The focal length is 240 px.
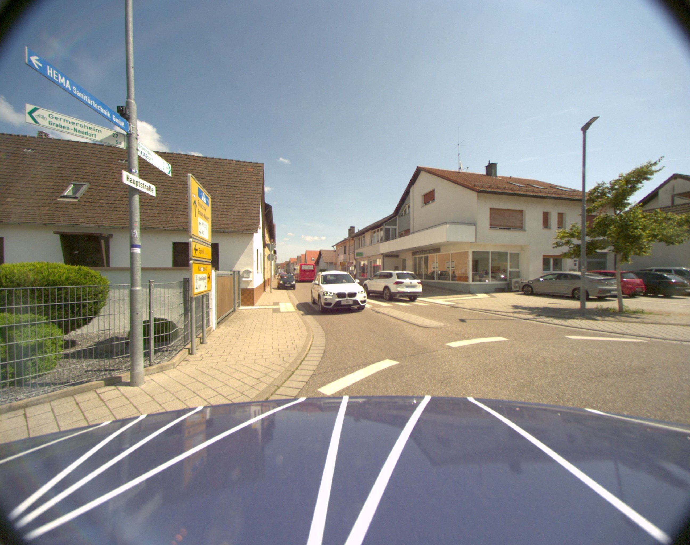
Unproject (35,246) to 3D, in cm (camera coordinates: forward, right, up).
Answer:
(910, -1169, 108)

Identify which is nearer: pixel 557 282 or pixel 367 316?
pixel 367 316

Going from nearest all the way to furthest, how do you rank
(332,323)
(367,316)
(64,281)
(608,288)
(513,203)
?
1. (64,281)
2. (332,323)
3. (367,316)
4. (608,288)
5. (513,203)

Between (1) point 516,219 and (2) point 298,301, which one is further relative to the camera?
(1) point 516,219

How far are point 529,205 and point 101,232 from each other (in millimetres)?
23899

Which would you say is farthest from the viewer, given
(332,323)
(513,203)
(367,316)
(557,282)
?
(513,203)

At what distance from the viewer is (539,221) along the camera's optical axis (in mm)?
17146

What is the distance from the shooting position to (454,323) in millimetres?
7787

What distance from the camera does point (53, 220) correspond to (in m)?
9.40

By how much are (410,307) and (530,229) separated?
12.2m

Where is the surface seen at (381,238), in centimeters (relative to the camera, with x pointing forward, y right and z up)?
(2769, 398, 426)

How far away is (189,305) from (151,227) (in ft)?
23.8

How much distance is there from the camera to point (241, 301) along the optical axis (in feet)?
36.1

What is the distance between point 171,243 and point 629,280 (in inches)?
909

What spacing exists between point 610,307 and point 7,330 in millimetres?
18123

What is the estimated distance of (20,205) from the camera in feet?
31.3

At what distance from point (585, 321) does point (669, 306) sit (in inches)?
289

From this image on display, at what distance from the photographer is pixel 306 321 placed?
8576mm

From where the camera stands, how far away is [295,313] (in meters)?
10.2

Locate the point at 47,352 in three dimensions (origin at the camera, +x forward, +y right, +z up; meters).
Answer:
(3.55, -4.38, -1.13)

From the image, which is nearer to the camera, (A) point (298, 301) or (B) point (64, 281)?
(B) point (64, 281)

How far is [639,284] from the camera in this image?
1324cm

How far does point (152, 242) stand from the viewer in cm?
1010
